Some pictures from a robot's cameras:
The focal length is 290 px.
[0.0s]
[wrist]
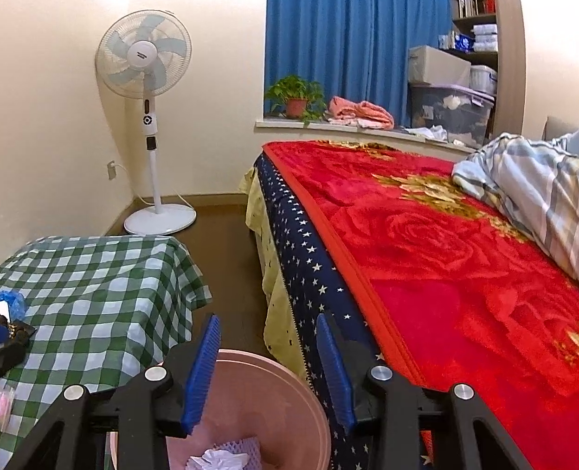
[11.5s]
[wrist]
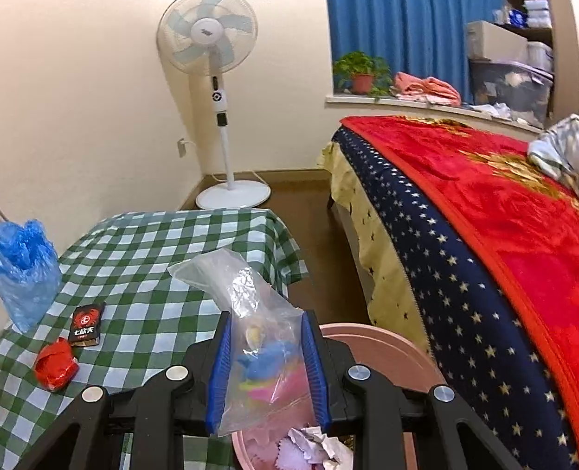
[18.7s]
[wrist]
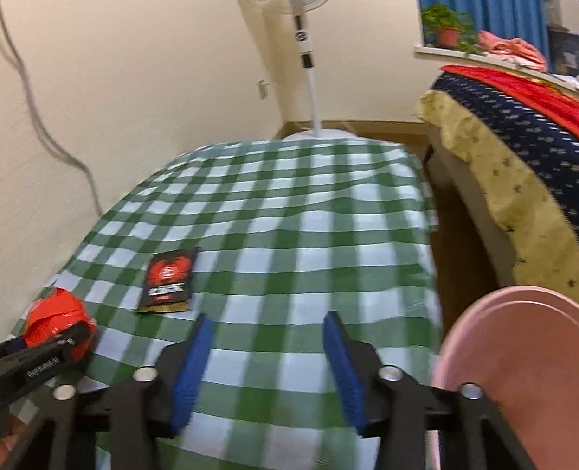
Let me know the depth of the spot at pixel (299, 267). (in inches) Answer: 10 in
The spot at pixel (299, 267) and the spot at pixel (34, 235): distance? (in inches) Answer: 14 in
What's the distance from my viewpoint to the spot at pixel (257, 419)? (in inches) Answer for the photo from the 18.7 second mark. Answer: 6 in
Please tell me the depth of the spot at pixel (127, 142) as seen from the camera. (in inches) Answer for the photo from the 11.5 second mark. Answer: 32 in
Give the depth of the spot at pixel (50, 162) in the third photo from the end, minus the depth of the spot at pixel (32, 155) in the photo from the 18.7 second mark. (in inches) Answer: 16 in
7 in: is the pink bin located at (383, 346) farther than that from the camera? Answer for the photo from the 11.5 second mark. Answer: yep
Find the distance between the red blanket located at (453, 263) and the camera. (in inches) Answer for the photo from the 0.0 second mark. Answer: 12 in
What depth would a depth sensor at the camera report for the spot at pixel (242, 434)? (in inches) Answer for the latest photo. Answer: 6 in
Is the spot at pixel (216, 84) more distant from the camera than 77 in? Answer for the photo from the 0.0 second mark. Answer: nope
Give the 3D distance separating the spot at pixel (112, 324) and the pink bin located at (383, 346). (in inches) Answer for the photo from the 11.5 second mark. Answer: 15 in
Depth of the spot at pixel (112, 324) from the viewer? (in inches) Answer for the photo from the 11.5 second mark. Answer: 14 in
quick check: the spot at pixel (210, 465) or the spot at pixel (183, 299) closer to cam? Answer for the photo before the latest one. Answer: the spot at pixel (210, 465)
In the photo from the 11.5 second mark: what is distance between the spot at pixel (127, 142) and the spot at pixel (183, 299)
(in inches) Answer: 28 in
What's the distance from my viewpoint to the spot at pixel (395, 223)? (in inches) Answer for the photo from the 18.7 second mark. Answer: 11 in
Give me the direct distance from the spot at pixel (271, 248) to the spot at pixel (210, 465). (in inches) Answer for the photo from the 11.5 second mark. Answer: 15 in
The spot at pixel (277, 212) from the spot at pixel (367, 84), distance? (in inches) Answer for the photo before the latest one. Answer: 40 in
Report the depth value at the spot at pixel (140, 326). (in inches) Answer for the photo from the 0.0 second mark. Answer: 14 in
